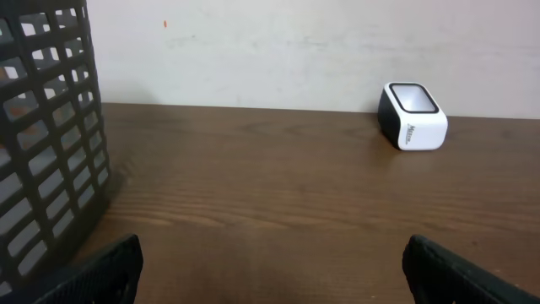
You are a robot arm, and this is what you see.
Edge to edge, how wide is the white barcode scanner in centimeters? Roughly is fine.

Around 12 cm

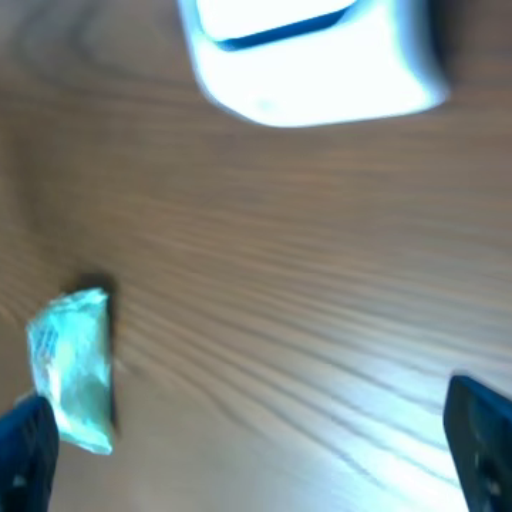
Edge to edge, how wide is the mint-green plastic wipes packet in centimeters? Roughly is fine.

Around 6 cm

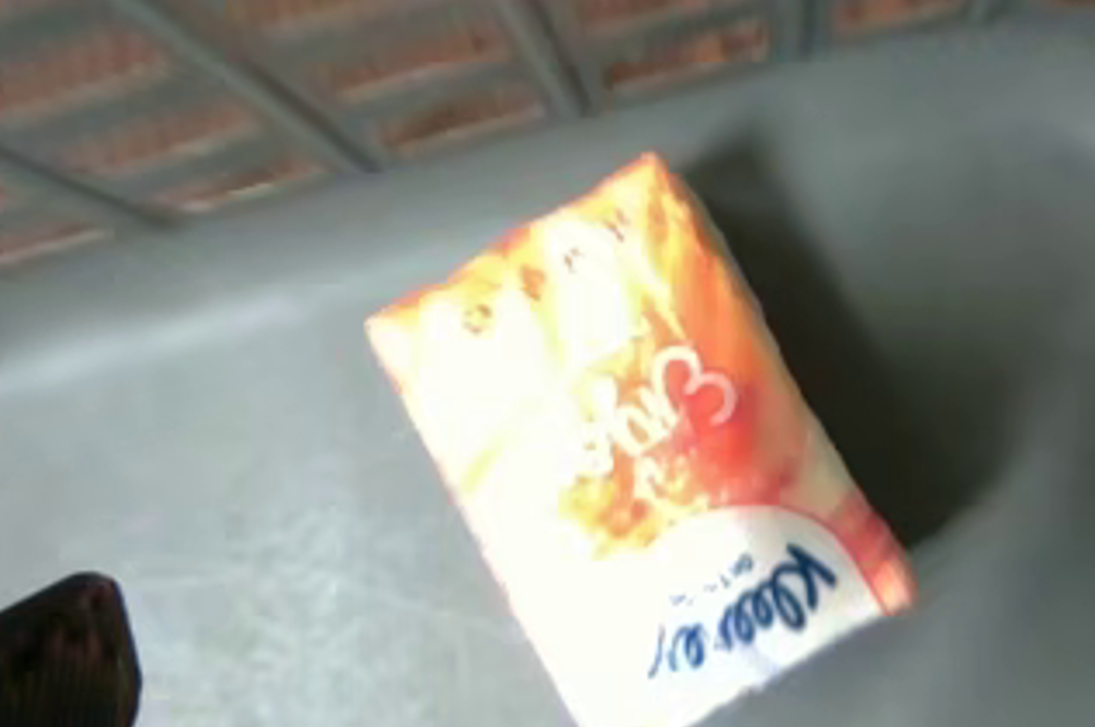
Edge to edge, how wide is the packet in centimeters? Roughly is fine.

Around 5 cm

